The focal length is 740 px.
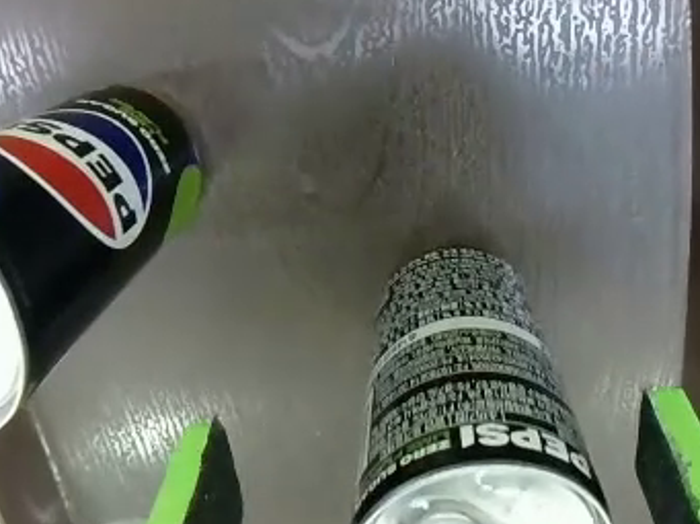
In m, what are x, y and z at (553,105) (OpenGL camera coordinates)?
(0.061, 0.047, -0.215)

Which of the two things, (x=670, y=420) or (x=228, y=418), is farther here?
(x=228, y=418)

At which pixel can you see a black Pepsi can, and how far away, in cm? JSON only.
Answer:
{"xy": [467, 416], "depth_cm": 14.0}

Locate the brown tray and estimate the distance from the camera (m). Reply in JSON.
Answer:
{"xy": [563, 44], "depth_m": 0.208}

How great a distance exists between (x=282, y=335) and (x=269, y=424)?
0.124 feet

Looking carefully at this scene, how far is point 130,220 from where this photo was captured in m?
0.171

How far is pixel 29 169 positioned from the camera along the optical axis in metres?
0.146

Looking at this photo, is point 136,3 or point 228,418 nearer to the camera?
point 136,3

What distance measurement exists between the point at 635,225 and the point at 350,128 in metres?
0.097

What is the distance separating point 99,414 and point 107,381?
0.67 inches

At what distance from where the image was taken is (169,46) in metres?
0.219

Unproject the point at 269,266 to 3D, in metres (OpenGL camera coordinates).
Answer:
(-0.026, -0.002, -0.244)

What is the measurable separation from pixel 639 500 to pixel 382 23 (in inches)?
8.03

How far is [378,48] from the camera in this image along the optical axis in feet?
0.701

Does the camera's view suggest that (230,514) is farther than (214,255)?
No

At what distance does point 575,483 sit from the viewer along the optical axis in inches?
4.94

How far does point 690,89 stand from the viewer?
0.209 meters

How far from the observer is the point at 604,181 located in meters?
0.223

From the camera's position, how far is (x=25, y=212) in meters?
0.136
